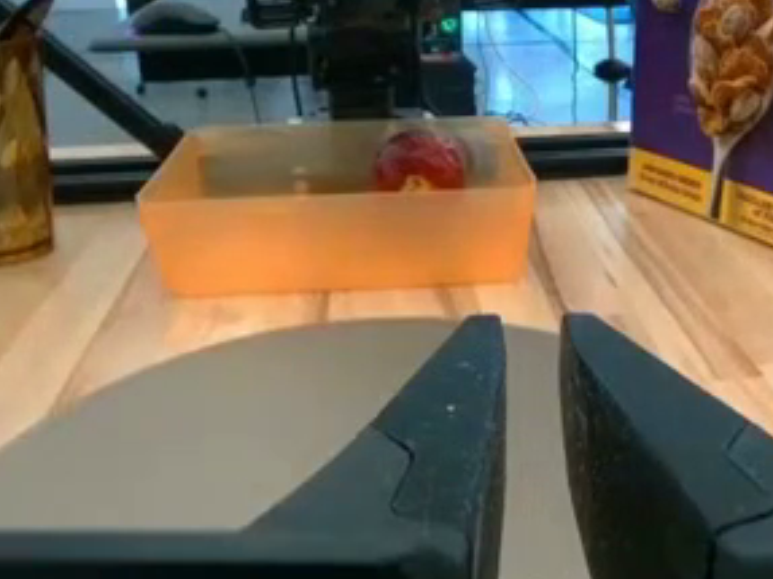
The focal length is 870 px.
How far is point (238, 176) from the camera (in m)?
0.707
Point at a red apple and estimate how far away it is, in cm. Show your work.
Location: (421, 160)
Edges: (375, 158), (469, 158)
Apparent size = 469 − 375 = 94 px
Actual size ≈ 7.1 cm
Depth = focal length × actual size / apparent size = 870 × 7.1 / 94 = 65.7 cm
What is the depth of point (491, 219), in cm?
55.2
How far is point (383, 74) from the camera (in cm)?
73.5
